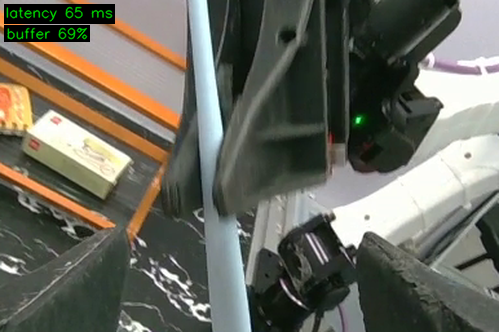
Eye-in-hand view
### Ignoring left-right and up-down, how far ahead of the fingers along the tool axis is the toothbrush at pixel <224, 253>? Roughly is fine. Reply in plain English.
About 10 millimetres, forward only.

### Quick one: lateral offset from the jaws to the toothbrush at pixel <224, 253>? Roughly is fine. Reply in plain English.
Estimate: 5 millimetres left.

